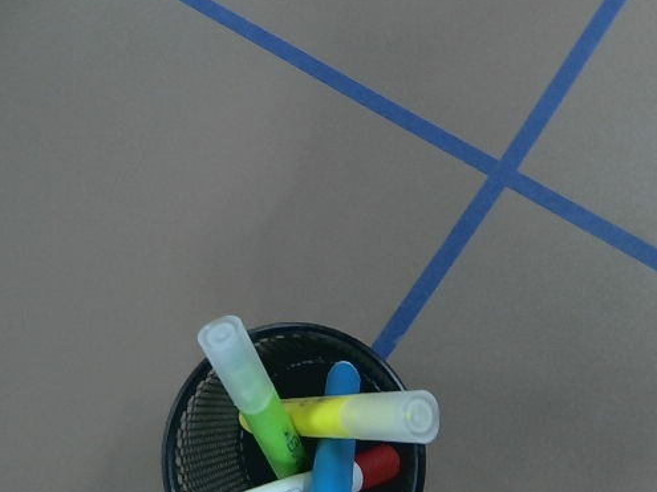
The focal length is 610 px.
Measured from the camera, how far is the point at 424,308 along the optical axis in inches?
11.49

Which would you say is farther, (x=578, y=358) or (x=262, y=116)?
(x=262, y=116)

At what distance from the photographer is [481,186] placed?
30.3 cm

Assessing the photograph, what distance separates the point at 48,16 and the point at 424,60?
0.713 ft

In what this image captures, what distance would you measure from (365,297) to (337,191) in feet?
0.183

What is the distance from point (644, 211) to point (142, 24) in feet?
0.915

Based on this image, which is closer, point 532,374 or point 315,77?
point 532,374

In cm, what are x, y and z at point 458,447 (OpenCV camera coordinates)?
(5.8, 9.1, 27.6)

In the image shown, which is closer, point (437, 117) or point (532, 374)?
point (532, 374)

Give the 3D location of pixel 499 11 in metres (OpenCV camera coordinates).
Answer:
(0.088, -0.121, 0.324)

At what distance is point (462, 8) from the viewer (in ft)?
1.072

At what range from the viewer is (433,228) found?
0.985ft

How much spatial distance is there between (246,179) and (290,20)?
0.093 m

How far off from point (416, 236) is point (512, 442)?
10.3 cm

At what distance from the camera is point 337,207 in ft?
1.008

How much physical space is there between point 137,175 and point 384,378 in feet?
0.576

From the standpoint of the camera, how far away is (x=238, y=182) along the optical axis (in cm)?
31.5

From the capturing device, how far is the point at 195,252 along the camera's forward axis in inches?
12.14

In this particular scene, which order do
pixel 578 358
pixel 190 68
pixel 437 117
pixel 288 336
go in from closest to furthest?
pixel 288 336 < pixel 578 358 < pixel 437 117 < pixel 190 68

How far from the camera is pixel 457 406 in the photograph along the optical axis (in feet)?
0.919

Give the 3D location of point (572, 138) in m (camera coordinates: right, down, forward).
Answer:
(0.118, -0.052, 0.304)

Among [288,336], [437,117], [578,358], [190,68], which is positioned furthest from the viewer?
[190,68]

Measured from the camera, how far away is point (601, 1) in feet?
1.050
